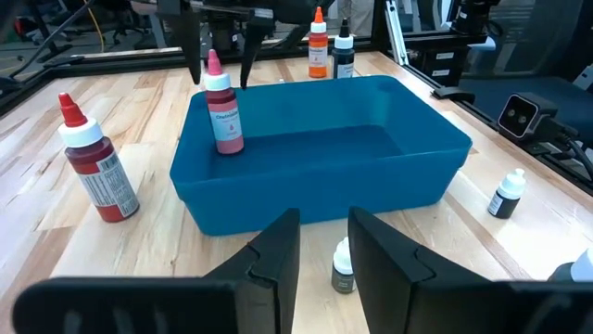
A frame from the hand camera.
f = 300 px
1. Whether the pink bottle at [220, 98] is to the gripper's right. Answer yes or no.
No
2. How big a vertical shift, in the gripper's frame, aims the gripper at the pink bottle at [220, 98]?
1.7 cm up
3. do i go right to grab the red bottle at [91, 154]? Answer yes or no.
No
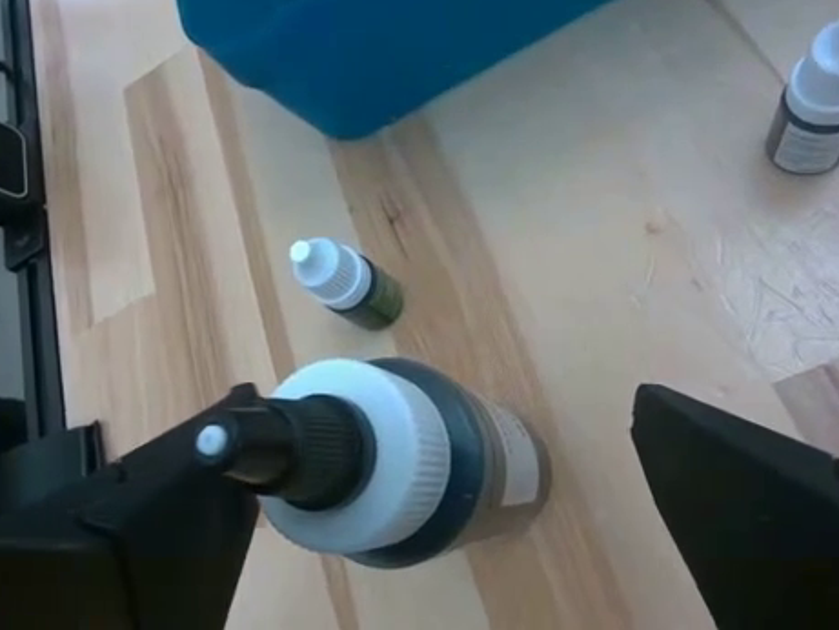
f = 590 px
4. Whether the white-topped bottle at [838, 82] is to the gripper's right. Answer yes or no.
Yes
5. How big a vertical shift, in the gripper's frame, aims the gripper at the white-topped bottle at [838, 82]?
5.6 cm up
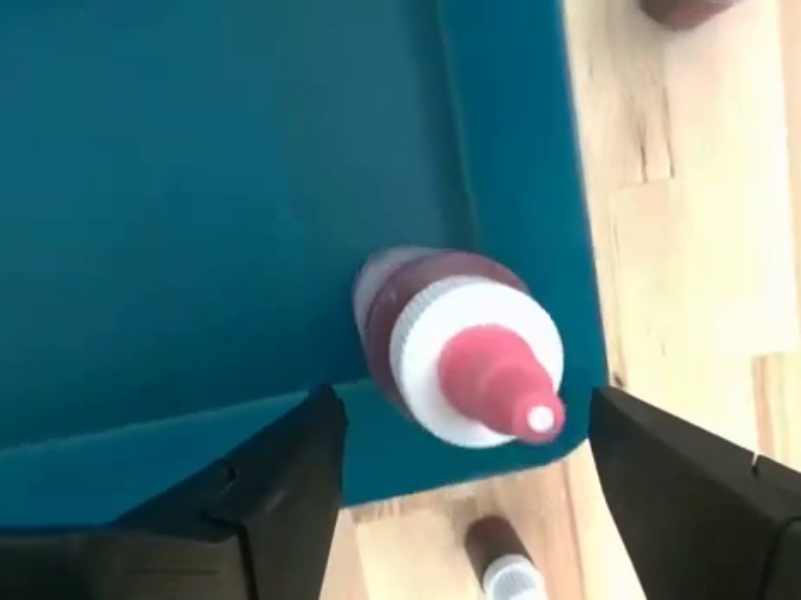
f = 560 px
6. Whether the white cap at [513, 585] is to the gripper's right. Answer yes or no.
Yes
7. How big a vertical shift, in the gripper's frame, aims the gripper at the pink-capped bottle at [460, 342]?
2.1 cm up
